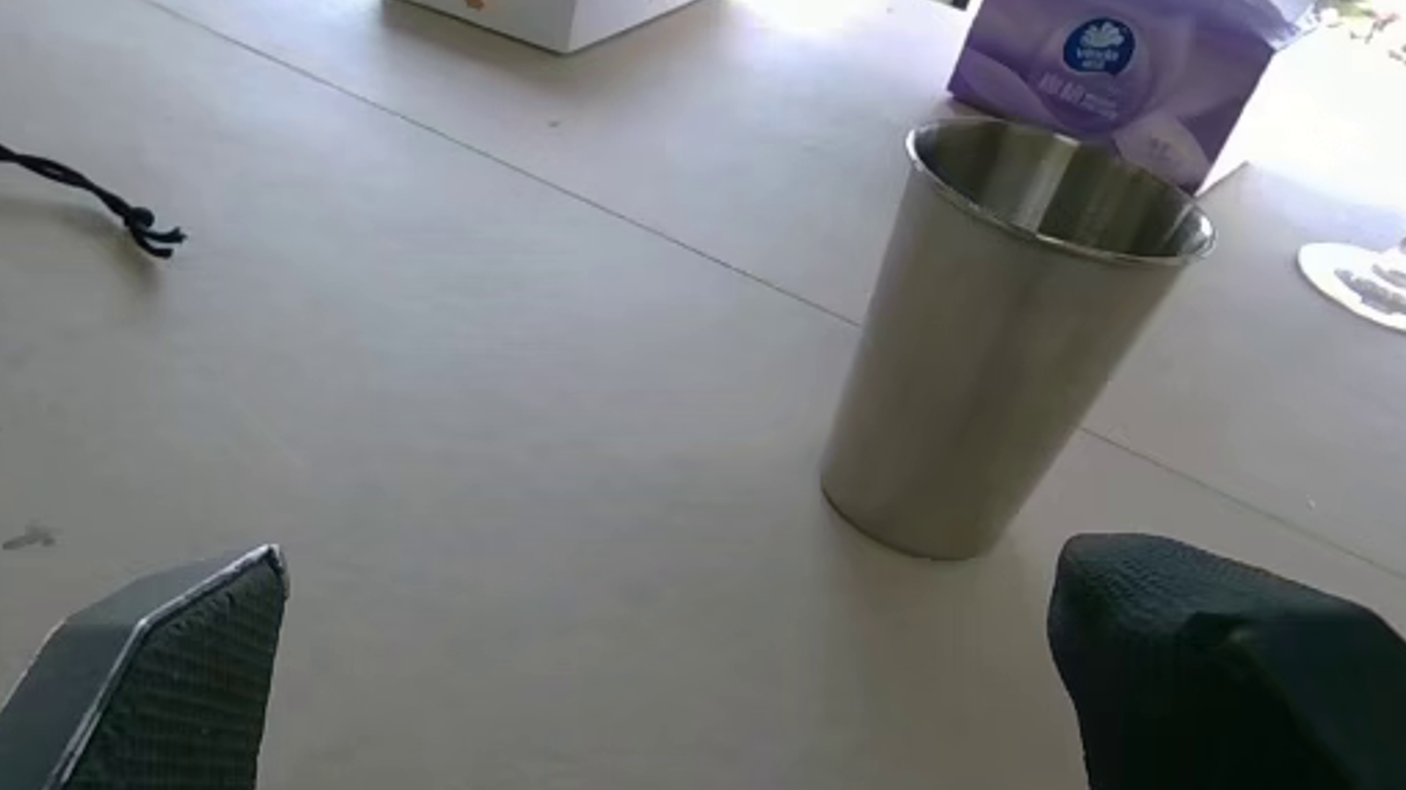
(1) Along its longest axis, how long is the metal cup at <1034, 252>?
Solution: About 9.6 cm.
(2) Before I do anything, I need to know how wide the metal cup at <1034, 252> is.
Solution: About 5.1 cm.
